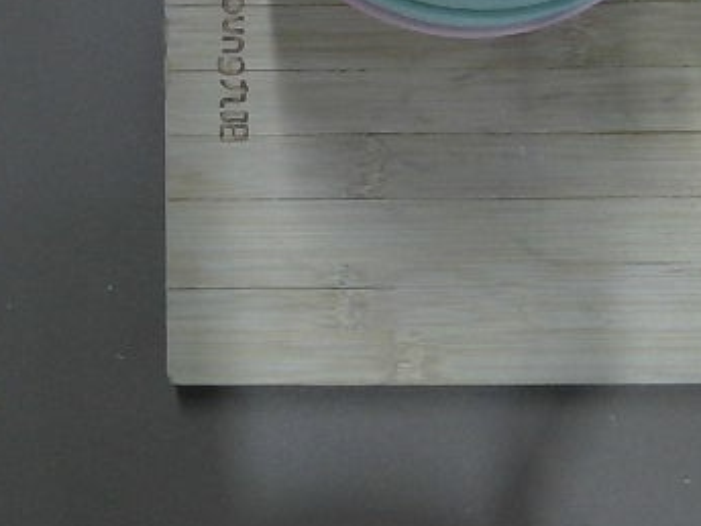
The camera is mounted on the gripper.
**Looking at this photo, what's the depth of point <545, 211> (millimetres)?**
323

**Compute the depth of point <428, 288> in camera coordinates. Answer in millimetres.**
325

**Depth estimate for point <559, 343>, please. Answer in millimetres.**
327

